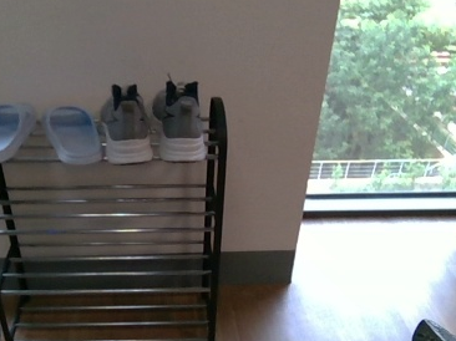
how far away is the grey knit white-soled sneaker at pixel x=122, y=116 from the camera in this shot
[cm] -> 94.8
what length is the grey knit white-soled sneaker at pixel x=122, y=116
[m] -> 0.149
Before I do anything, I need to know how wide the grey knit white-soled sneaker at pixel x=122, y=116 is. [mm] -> 86
